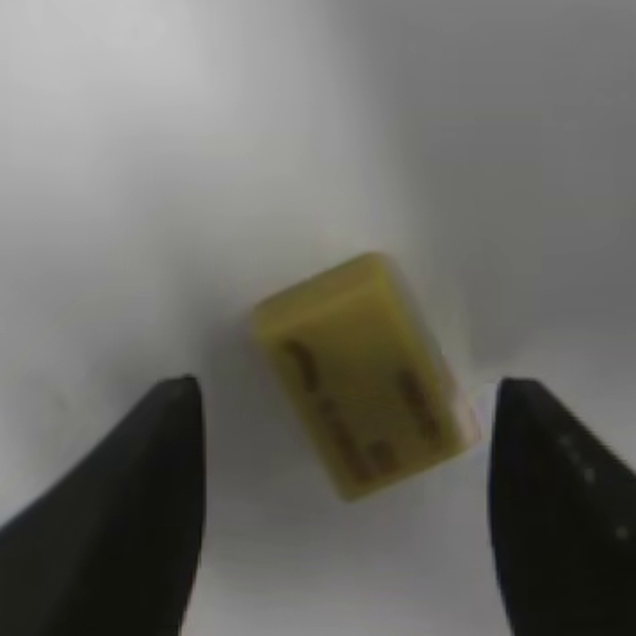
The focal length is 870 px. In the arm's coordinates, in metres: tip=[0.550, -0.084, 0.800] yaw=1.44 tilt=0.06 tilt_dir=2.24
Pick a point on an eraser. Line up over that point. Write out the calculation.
Eraser: at (357, 364)
Where the gripper would land: (343, 418)
Error right in the image ~ 0.002 m
Error up in the image ~ 0.009 m
Image right, in the arm's axes = (cos(yaw), sin(yaw)) = (cos(1.44), sin(1.44)) = (0.130, 0.991)
Image up, in the arm's axes = (-sin(yaw), cos(yaw)) = (-0.991, 0.130)
Move = error right * image right + error up * image up = 0.002 * (0.130, 0.991) + 0.009 * (-0.991, 0.130) = (-0.009, 0.003) m
Goal = tip + move = (0.550, -0.084) + (-0.009, 0.003) = (0.541, -0.081) m
Length of the move = sqrt((-0.009)**2 + 0.003**2) = 0.009 m
Lined up to begin with (within 0.02 m)? 0.009 < 0.02, so yes
